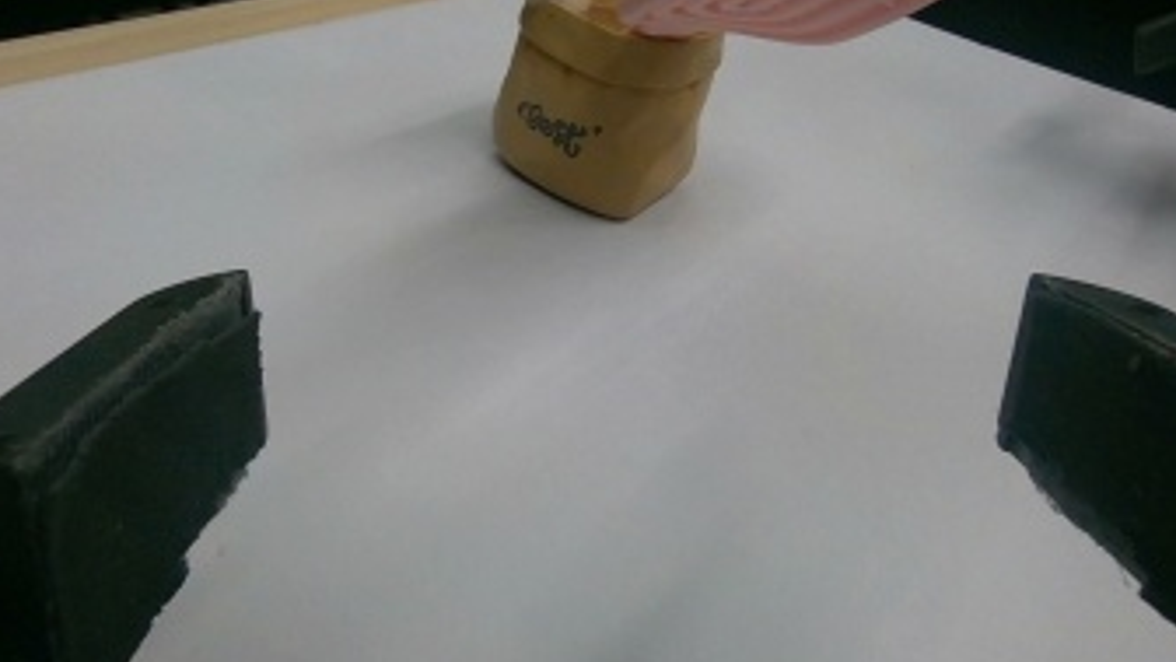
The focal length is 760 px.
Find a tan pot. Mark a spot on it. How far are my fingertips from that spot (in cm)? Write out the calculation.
Where the fingertips would meet: at (628, 299), depth ≈ 11.4 cm
Tan pot: at (603, 117), depth ≈ 27.9 cm
Forward = object depth − fingertip depth = 27.9 − 11.4 = 16.5 cm
Right of the fingertips ≈ 0.5 cm
Down from the fingertips ≈ -5.6 cm
Distance = √(forward² + right² + down²) = √(16.5² + 0.5² + (-5.6)²) = 17.4 cm
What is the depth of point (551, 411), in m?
0.224
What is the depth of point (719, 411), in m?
0.234
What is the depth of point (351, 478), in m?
0.196
